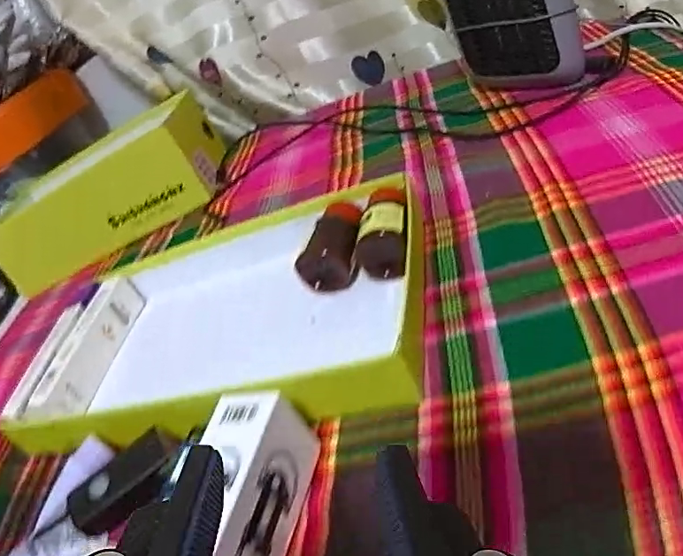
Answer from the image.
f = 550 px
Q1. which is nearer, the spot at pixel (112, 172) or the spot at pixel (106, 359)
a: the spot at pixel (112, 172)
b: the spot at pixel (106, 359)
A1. b: the spot at pixel (106, 359)

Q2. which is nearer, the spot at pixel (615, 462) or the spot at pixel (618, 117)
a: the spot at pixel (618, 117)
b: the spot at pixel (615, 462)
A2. b: the spot at pixel (615, 462)

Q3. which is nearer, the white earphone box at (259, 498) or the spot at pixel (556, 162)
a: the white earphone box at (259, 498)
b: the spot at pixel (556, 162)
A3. a: the white earphone box at (259, 498)

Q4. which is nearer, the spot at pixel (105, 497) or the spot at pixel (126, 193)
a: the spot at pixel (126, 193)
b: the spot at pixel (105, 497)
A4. b: the spot at pixel (105, 497)

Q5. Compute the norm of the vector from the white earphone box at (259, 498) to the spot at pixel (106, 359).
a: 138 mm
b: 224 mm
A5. b: 224 mm

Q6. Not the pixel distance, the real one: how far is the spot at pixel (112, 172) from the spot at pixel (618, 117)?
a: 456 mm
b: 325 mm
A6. a: 456 mm

